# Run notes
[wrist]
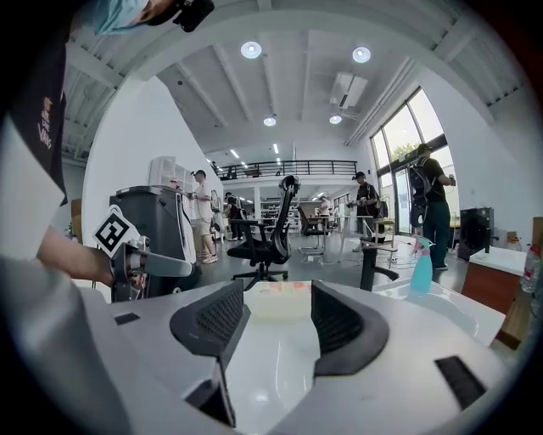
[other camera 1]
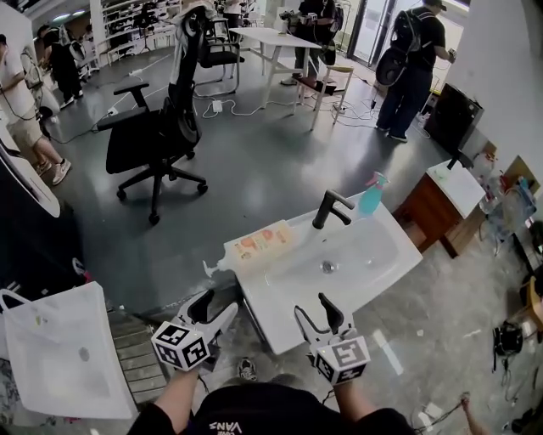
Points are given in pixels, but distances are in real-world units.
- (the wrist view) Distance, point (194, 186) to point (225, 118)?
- roughly 4.96 m
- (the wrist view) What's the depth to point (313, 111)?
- roughly 4.87 m
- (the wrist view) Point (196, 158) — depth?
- roughly 3.02 m
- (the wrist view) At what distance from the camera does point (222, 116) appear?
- roughly 5.15 m
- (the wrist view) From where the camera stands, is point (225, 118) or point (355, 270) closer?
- point (355, 270)
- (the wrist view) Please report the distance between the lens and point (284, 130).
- roughly 5.78 m
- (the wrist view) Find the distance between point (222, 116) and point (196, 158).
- roughly 4.11 m
